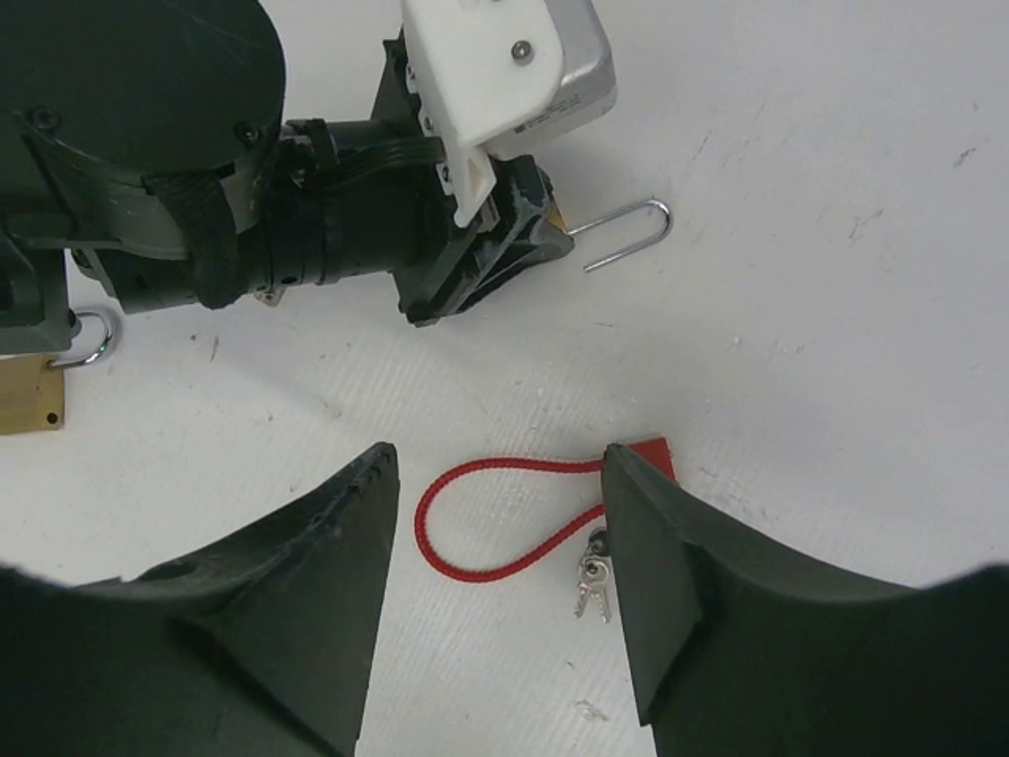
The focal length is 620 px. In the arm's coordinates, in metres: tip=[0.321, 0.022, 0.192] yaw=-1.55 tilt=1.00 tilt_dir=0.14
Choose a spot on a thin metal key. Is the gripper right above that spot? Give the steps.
Thin metal key: pixel (593, 571)
Spot straight below the gripper: (566, 452)
Error right in the image: about 0.013 m
Error up in the image: about -0.060 m
Image right, in the arm's axes = (cos(yaw), sin(yaw)) = (cos(-1.55), sin(-1.55)) = (0.021, -1.000)
Image up, in the arm's axes = (-sin(yaw), cos(yaw)) = (1.000, 0.021)
Move = error right * image right + error up * image up = 0.013 * (0.021, -1.000) + (-0.060) * (1.000, 0.021) = (-0.060, -0.014) m
Target = tip + move = (0.321, 0.022) + (-0.060, -0.014) = (0.261, 0.008) m
Length of the move = sqrt((-0.060)^2 + (-0.014)^2) = 0.062 m
Lined up (within 0.02 m)? 0.062 >= 0.02, so no
